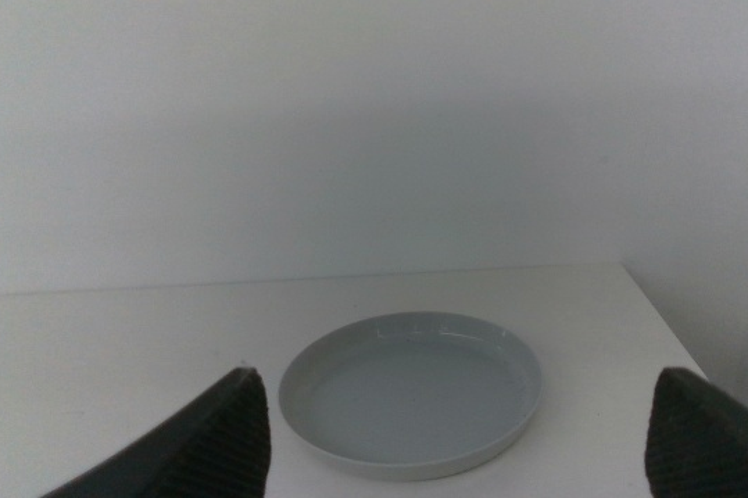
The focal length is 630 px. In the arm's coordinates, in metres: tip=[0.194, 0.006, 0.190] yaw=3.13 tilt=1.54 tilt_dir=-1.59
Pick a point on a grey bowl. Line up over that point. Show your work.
Grey bowl: pixel (414, 394)
Going straight down, the gripper lands: below the picture
Offset right in the picture ≈ -0.017 m
Offset up in the picture ≈ 0.284 m
Picture right, in the arm's axes = (cos(yaw), sin(yaw)) = (cos(3.13), sin(3.13)) = (-1.000, 0.012)
Picture up, in the arm's axes = (-sin(yaw), cos(yaw)) = (-0.012, -1.000)
Move = offset right * picture right + offset up * picture up = -0.017 * (-1.000, 0.012) + 0.284 * (-0.012, -1.000) = (0.014, -0.284) m
Goal = tip + move = (0.194, 0.006) + (0.014, -0.284) = (0.208, -0.278) m
Length of the move = sqrt(0.014^2 + (-0.284)^2) = 0.284 m
Lined up before moving (within 0.02 m)? 0.284 >= 0.02, so no
